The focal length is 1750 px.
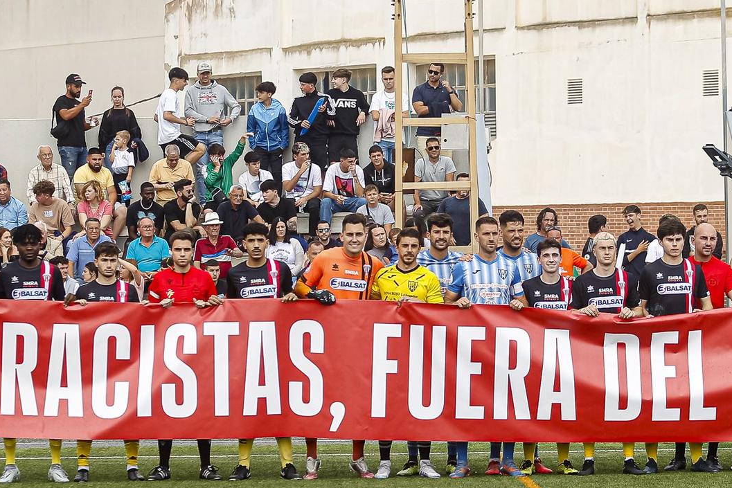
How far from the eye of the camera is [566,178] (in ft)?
108

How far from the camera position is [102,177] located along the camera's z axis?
72.4ft

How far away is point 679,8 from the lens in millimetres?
31203

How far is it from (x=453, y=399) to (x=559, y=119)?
20.6 metres

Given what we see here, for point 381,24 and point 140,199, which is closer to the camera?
point 140,199

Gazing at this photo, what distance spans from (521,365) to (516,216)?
1.13 m

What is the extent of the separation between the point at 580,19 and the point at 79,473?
2123 centimetres

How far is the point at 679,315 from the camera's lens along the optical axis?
1320 centimetres

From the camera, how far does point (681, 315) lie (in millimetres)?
13125

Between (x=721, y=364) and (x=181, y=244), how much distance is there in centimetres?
421

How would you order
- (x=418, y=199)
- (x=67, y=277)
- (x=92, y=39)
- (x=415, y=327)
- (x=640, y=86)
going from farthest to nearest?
(x=92, y=39) → (x=640, y=86) → (x=418, y=199) → (x=67, y=277) → (x=415, y=327)

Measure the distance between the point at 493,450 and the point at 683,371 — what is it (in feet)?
5.24

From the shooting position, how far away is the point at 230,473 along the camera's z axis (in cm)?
1392

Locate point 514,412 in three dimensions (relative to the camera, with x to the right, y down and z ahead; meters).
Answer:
(1.11, 1.27, 13.13)

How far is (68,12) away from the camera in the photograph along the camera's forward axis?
56.3 m

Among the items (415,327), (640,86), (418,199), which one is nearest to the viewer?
(415,327)

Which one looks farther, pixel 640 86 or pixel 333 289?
pixel 640 86

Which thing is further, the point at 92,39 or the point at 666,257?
the point at 92,39

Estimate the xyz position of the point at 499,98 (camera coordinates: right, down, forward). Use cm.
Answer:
(262, -286, 3424)

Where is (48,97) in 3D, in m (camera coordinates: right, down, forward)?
(-9.93, -4.59, 55.63)

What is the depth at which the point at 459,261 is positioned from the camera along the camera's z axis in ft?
44.3

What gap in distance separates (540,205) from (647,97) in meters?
3.16

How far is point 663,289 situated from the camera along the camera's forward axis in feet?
44.0
